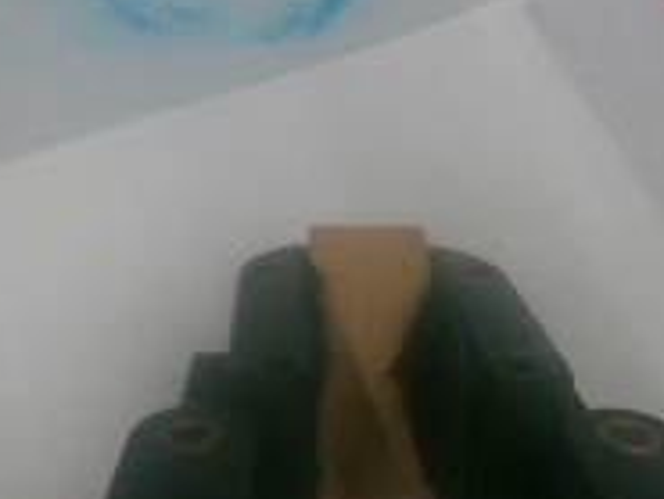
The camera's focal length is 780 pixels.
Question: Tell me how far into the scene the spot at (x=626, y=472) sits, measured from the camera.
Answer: 66 mm

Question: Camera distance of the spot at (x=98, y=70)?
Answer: 133 mm

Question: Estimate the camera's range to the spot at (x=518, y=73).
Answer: 140 mm

